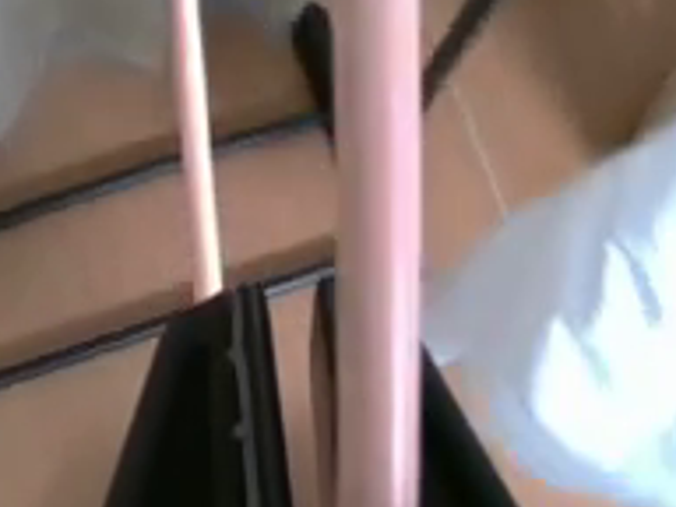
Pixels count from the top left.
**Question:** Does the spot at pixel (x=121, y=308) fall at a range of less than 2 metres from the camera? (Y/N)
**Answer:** Y

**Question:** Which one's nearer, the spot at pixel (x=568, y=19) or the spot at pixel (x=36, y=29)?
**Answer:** The spot at pixel (x=36, y=29)

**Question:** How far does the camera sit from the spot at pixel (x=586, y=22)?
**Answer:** 1.37 metres

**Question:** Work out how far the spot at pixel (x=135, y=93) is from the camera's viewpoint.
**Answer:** 1.28 metres

